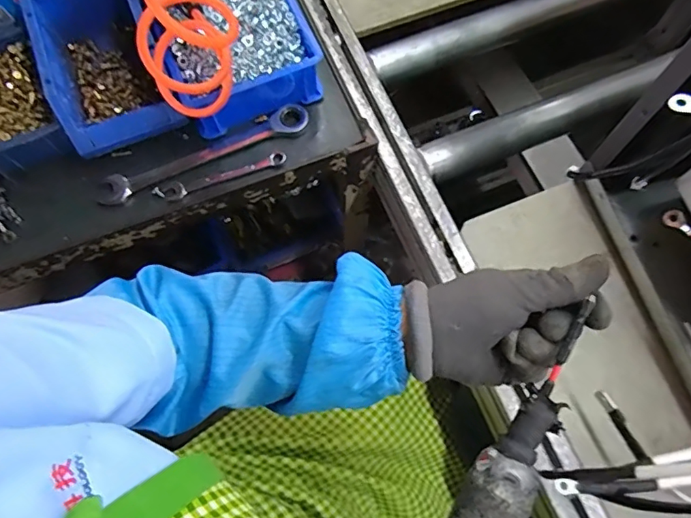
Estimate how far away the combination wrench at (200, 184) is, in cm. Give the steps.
Edges: (156, 195), (286, 156)
Real size across the view: about 14.3 cm
Size in pixels = sqrt((286 - 156)^2 + (195 - 156)^2) = 136 px
Focal length: about 490 px
Depth = focal length * real size / size in pixels = 490 * 14.3 / 136 = 51.5 cm
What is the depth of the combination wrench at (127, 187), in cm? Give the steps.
Edges: (103, 195), (308, 113)
Real size across the view: about 23.4 cm
Size in pixels = sqrt((308 - 103)^2 + (195 - 113)^2) = 221 px
Depth = focal length * real size / size in pixels = 490 * 23.4 / 221 = 51.9 cm
